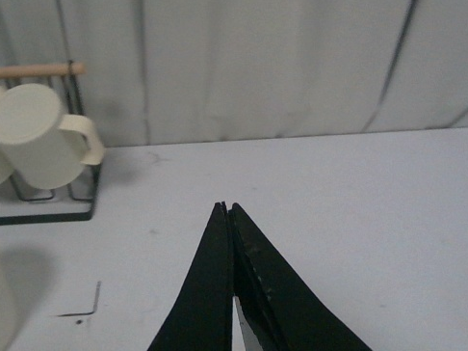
Given a maximum jaw aperture of 4 centimetres, is the cup @ (48, 144) narrow enough to be grasped between the jaws?
Answer:
no
For horizontal centring in the photo, must the cup @ (48, 144) travel left or right?
Answer:
right
